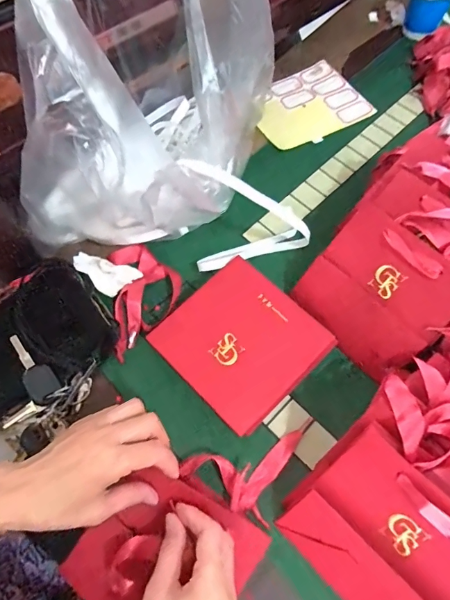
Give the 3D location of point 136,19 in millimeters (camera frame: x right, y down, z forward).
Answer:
(-81, -256, 366)

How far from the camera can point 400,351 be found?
0.402 meters

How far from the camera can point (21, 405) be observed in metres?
0.420

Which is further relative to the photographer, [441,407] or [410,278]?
[410,278]

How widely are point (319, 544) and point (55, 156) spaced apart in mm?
397

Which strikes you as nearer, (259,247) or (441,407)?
(441,407)

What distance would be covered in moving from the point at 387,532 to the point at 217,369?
0.657 ft

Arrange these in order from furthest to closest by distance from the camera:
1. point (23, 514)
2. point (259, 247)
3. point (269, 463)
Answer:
1. point (259, 247)
2. point (269, 463)
3. point (23, 514)

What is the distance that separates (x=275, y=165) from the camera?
547 millimetres

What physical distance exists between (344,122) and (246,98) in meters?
0.302

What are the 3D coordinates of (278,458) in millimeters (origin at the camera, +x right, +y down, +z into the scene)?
(52, 155, 392)

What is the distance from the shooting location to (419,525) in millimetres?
305

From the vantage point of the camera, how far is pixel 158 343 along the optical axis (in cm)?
41.5

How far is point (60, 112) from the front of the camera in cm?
29.5

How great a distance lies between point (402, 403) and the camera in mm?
330

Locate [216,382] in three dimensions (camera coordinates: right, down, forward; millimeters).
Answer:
(-9, 84, 406)

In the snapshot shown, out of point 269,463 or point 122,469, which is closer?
point 122,469

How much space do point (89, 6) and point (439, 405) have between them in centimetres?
43.9

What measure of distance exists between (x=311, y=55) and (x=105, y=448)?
643 mm

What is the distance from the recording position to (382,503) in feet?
1.036

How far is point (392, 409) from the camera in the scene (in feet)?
1.079

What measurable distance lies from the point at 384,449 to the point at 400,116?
1.628ft

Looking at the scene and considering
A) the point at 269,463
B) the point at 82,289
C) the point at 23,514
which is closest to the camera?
the point at 23,514
